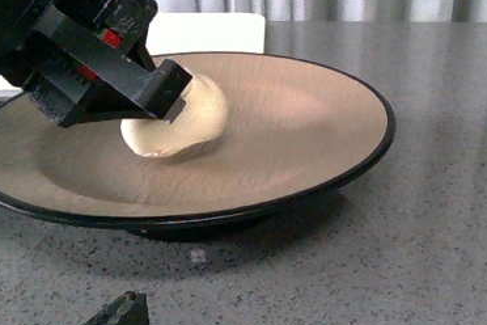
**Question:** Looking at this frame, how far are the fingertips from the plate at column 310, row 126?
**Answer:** 22.6cm.

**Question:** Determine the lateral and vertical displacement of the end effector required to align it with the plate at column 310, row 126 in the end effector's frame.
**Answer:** Left: 0.6cm / down: 5.6cm.

